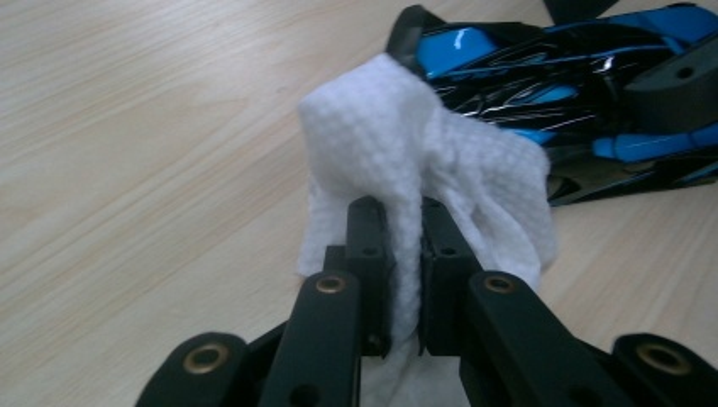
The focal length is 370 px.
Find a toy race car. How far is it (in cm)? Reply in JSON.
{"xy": [600, 87], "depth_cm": 10.4}
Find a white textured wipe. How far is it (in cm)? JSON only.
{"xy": [397, 150], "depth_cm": 7.4}
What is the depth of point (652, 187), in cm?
12.1
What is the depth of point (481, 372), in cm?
6.0
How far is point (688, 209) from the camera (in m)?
0.12
